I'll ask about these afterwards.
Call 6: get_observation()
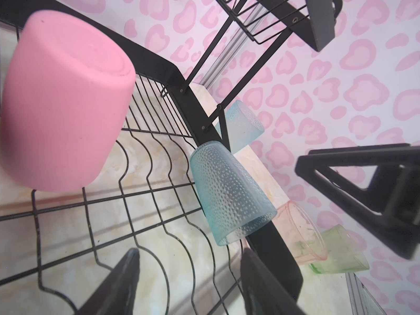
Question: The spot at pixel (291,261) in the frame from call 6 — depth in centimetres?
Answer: 24.5

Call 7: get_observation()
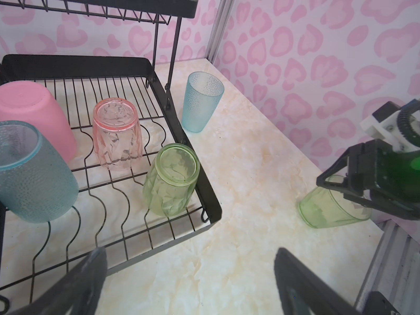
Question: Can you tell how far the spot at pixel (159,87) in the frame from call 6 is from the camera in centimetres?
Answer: 39.2

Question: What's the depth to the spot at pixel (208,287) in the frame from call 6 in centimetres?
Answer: 20.8

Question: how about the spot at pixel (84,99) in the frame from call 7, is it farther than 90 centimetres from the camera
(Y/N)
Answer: N.

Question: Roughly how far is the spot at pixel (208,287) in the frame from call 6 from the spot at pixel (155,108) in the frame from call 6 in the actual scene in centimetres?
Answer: 29.2

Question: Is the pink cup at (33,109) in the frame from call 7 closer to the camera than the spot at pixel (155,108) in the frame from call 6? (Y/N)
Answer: Y.

